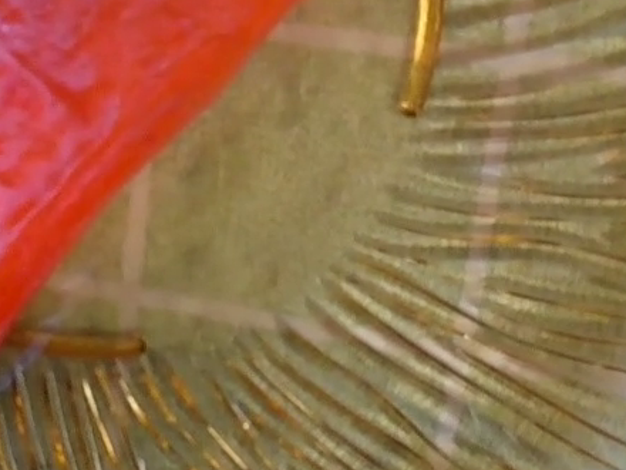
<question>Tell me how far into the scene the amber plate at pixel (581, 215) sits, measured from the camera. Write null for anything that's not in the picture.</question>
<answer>The camera sees the amber plate at pixel (581, 215) at a depth of 168 mm.</answer>
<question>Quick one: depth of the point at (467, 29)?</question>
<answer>Relative to the camera, the point at (467, 29) sits at a depth of 167 mm.</answer>
